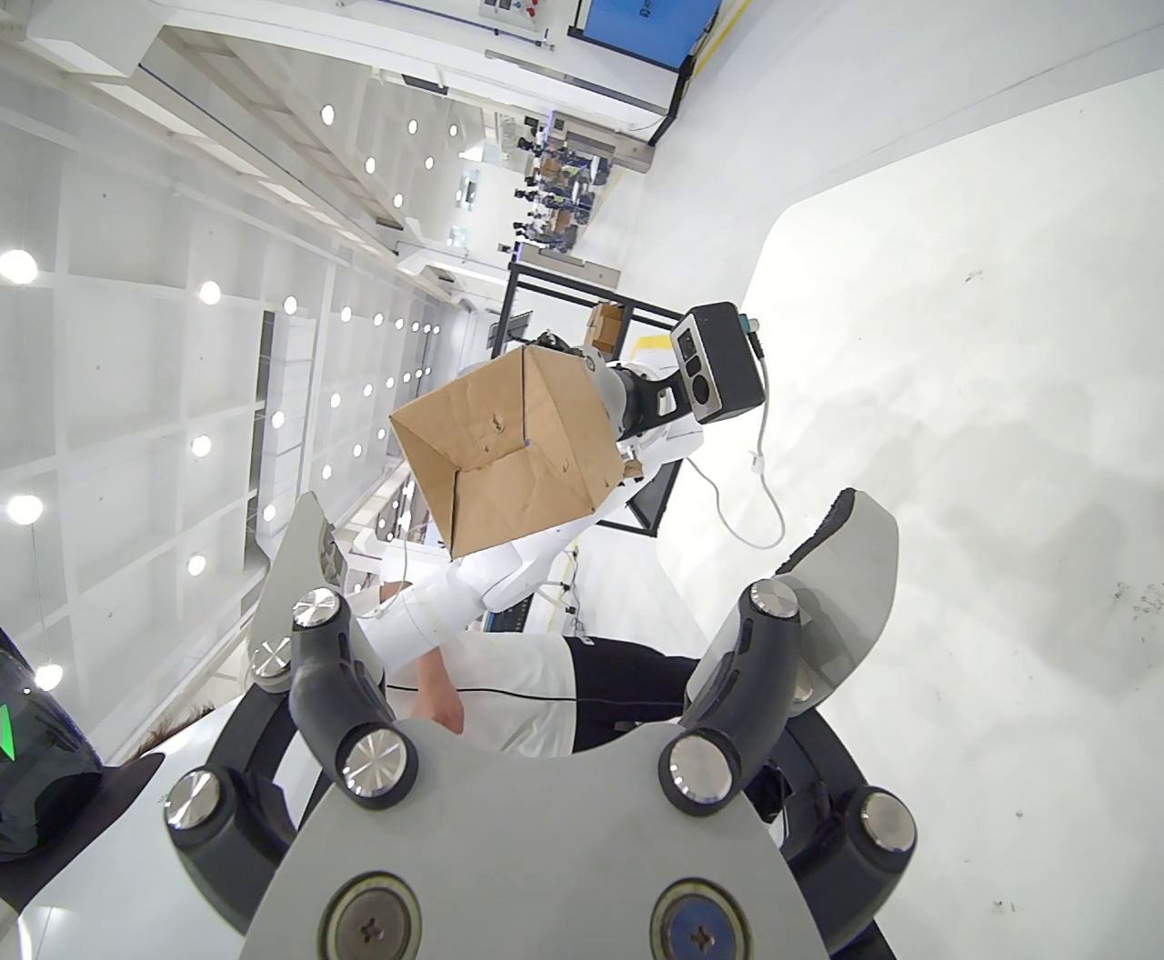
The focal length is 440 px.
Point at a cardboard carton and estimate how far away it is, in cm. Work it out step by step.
Pixel: (511, 451)
Edges: (478, 368), (544, 528)
Size in pixels = √((544 - 478)² + (528 - 368)²) = 173 px
True size ≈ 7.9 cm
Depth = focal length · true size / size in pixels = 440 · 7.9 / 173 = 20.1 cm
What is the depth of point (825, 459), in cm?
46.2
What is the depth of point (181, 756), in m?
0.36
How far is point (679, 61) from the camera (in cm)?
330.4
